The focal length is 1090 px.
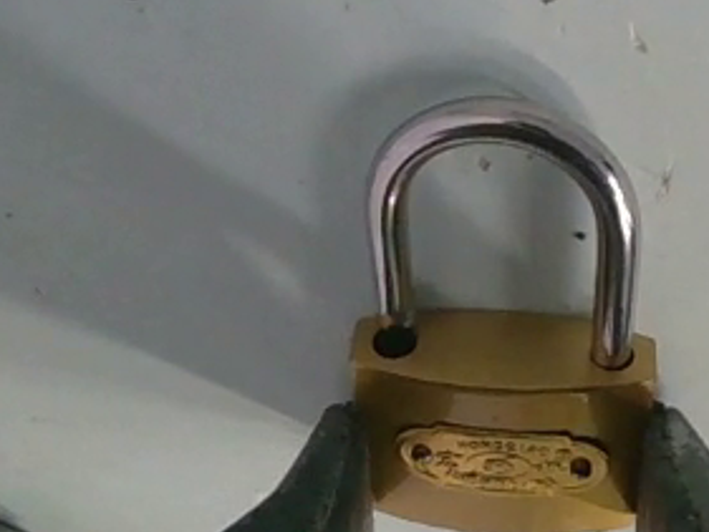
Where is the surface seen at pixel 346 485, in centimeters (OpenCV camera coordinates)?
(0.0, 2.3, 11.6)

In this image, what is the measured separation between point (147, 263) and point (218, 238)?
0.01 metres

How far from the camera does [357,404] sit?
0.13 meters

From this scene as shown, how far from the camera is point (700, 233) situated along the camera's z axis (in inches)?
4.75

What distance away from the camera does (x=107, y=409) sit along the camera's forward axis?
0.519 ft

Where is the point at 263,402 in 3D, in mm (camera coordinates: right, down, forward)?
(-12, 19, 152)

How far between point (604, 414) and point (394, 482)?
0.03 meters

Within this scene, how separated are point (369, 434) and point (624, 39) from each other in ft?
0.19

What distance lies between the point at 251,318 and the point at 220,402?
0.02m

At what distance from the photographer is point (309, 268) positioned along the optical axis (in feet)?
0.44

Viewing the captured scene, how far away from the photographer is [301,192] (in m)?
0.13

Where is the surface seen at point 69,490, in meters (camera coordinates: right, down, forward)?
(-0.043, 0.035, 0.173)

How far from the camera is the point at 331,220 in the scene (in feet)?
0.42

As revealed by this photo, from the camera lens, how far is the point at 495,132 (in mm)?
112

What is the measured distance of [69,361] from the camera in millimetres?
152

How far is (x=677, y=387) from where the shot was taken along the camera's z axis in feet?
0.46
